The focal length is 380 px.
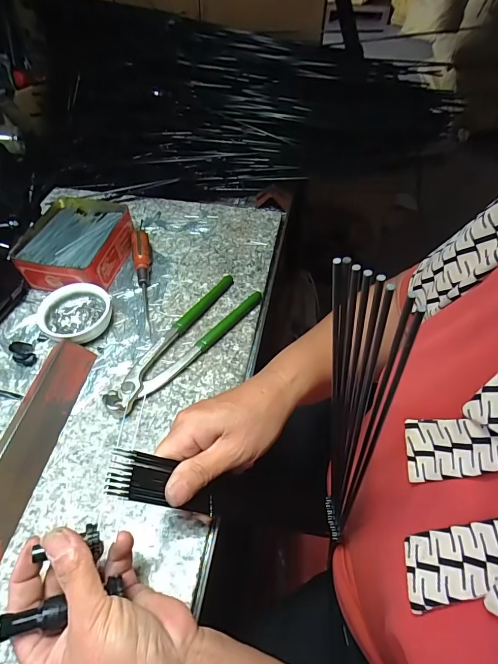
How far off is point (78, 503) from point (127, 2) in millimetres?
808

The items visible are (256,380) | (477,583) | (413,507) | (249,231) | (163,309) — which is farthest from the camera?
(249,231)

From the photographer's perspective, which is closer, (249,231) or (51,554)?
(51,554)

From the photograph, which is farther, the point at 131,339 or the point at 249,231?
the point at 249,231

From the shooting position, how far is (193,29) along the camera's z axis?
634 mm

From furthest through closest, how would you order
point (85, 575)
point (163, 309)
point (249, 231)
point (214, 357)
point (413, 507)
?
point (249, 231), point (163, 309), point (214, 357), point (413, 507), point (85, 575)

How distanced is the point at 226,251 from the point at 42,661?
41.5cm

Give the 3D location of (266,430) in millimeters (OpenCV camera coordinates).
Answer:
(13, 72, 279)

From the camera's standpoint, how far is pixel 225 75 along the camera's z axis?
0.596m

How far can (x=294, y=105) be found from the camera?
58.1 cm

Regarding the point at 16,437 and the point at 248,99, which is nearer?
the point at 16,437

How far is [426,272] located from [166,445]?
250mm

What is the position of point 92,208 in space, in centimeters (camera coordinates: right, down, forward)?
(-20.5, -16.2, 50.0)

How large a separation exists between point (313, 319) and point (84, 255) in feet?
2.176

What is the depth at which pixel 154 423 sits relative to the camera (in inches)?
13.84

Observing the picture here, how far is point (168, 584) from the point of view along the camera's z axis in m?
0.276

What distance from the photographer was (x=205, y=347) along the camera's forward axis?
396 mm

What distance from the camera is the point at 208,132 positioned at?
1.891ft

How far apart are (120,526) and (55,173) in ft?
1.778

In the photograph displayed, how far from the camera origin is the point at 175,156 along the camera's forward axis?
1.909 ft

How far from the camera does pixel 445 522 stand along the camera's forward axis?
0.224m

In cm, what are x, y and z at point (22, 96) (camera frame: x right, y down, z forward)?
(-36.2, -37.6, 60.8)

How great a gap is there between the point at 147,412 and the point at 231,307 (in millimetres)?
151
